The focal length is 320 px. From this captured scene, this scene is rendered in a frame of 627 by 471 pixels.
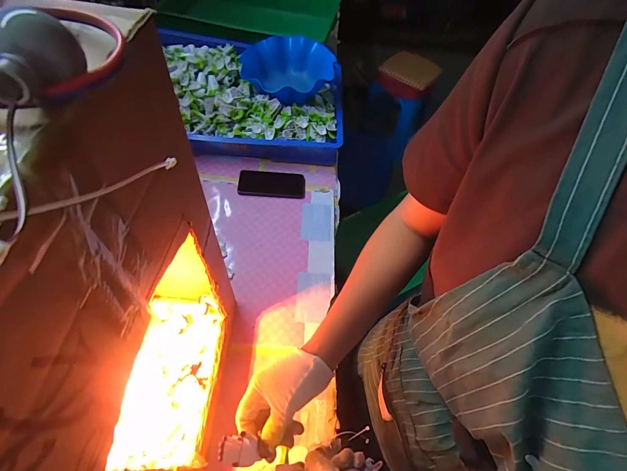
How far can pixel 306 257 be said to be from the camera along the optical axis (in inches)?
27.61

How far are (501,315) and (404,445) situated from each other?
0.266 meters

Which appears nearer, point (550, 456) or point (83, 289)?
point (83, 289)

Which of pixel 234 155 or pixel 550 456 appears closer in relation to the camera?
pixel 550 456

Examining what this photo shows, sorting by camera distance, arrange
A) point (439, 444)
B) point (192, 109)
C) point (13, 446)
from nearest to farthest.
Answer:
1. point (13, 446)
2. point (439, 444)
3. point (192, 109)

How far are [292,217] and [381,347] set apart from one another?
1.237ft

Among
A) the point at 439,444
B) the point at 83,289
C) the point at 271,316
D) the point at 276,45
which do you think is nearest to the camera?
the point at 83,289

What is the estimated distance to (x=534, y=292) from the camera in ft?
0.652

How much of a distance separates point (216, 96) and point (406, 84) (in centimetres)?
126.7

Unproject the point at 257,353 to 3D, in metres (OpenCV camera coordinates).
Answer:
(-0.100, 0.211, 0.566)

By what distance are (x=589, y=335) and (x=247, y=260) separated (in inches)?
23.01

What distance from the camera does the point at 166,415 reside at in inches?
19.61

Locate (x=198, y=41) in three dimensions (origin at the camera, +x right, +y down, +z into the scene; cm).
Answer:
(-30.1, -50.8, 83.1)

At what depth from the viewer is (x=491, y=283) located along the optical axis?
222mm

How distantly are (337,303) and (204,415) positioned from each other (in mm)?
267

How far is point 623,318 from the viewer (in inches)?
6.64

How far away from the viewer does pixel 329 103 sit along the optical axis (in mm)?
868

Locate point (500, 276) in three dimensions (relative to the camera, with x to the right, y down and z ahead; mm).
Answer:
(127, 28, 215)

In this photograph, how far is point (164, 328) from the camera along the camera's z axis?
565 millimetres

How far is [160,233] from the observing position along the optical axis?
0.873 ft

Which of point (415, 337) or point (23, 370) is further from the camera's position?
point (415, 337)

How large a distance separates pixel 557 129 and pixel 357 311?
0.901 ft

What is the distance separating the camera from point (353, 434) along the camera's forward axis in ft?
1.672
